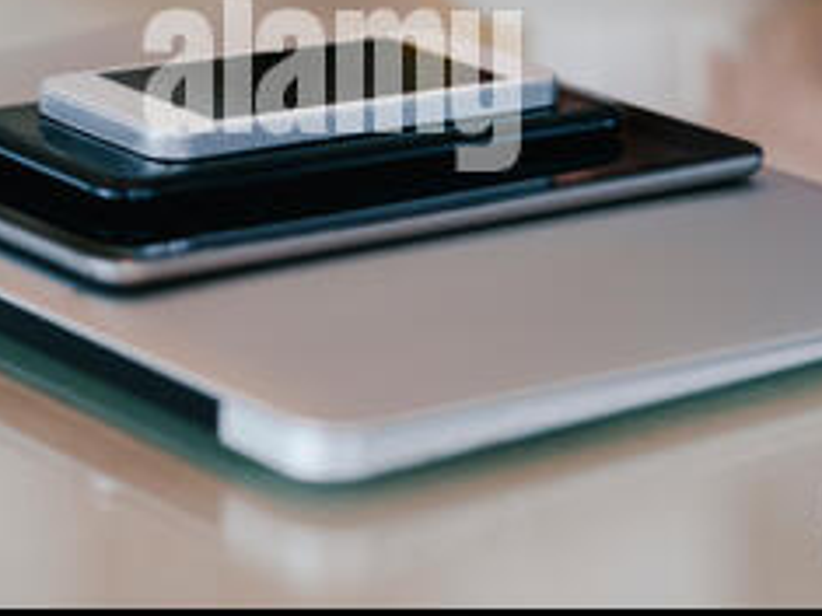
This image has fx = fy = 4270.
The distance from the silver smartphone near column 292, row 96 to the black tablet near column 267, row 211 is 0.058 m.
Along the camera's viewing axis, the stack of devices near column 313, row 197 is 1.087 m out.
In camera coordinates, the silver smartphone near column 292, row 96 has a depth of 1.124 m.
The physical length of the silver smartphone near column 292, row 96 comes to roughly 0.135 m.
